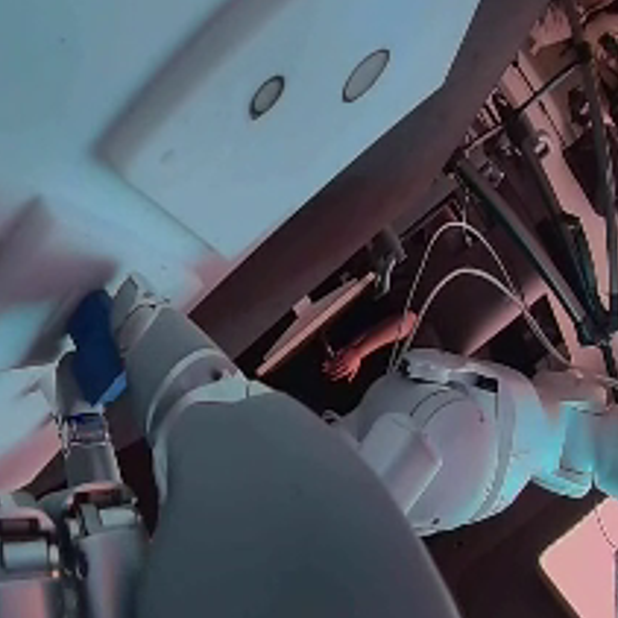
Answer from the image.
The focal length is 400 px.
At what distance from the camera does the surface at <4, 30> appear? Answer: Close to 4.8 cm.
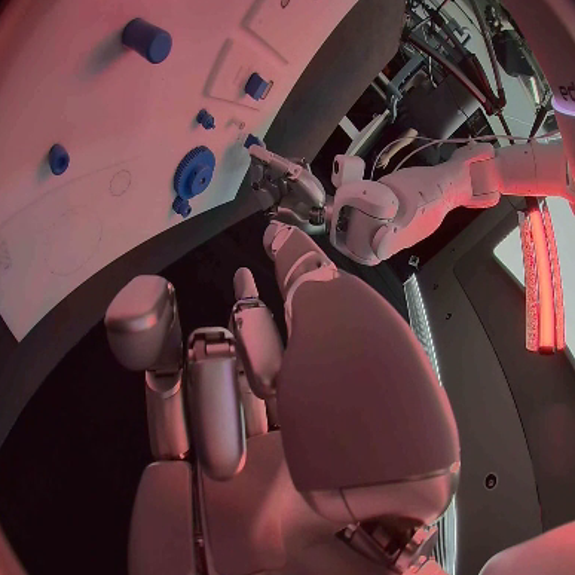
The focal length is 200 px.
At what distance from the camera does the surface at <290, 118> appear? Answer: Close to 35.6 cm.
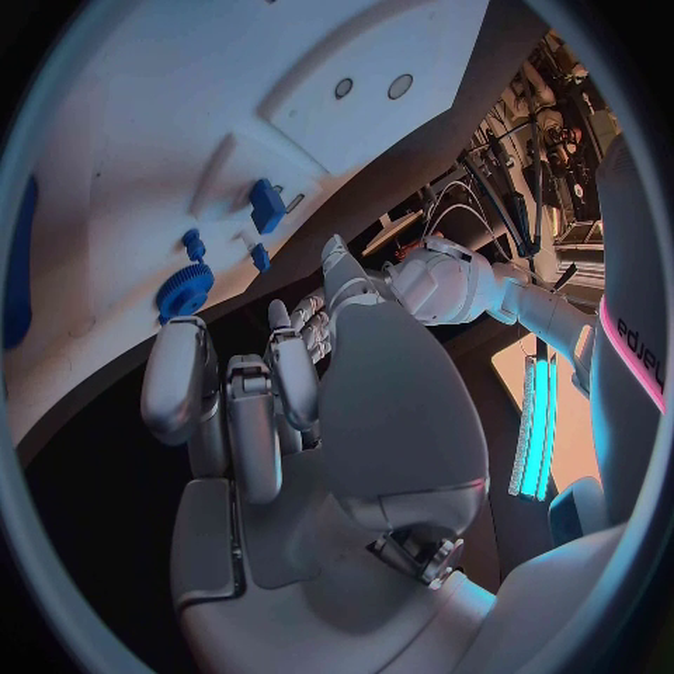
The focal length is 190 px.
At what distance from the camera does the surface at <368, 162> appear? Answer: Close to 18.6 cm.
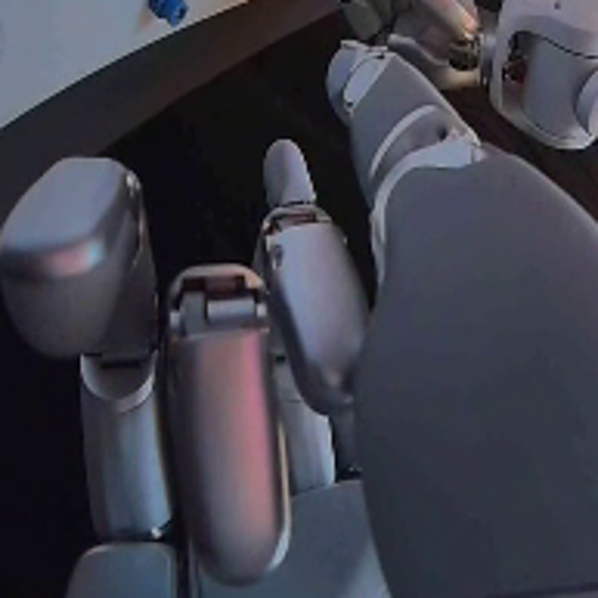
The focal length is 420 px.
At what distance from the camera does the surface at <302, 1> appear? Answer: Close to 48.3 cm.
